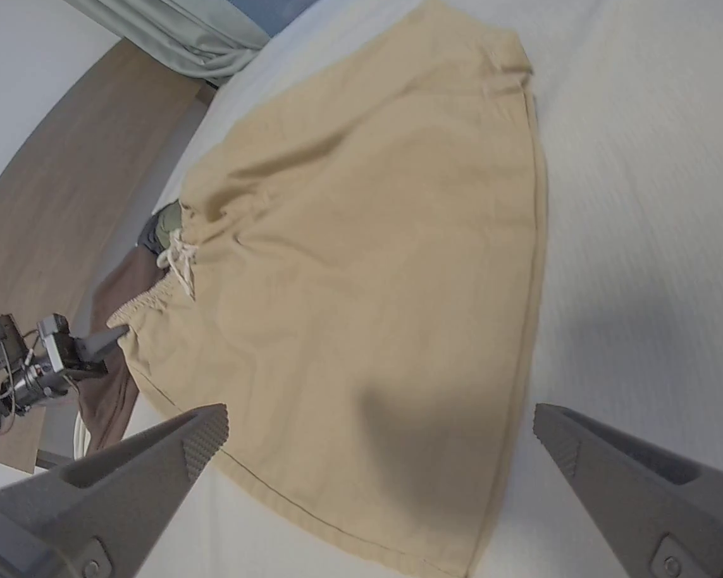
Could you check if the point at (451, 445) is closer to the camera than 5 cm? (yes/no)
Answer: no
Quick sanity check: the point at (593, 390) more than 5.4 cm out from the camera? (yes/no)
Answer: yes
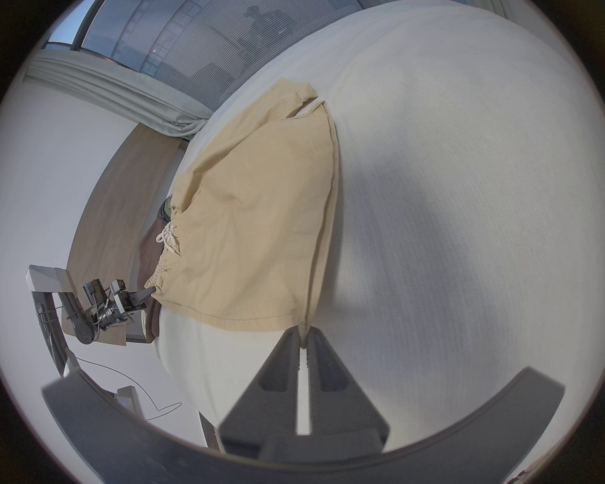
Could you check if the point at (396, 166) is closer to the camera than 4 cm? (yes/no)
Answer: no
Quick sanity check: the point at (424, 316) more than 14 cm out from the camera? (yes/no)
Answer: no
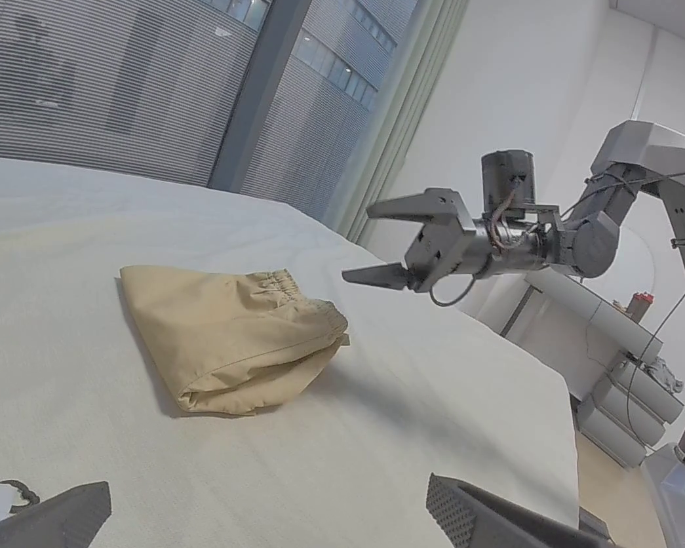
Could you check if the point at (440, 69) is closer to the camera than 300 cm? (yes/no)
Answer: yes
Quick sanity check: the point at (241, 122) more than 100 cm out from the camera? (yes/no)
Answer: yes
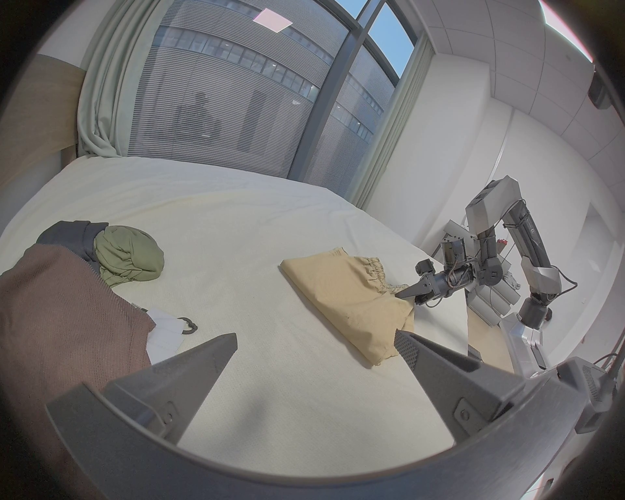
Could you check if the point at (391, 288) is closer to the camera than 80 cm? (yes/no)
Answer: yes
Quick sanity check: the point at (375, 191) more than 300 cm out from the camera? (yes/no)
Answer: no
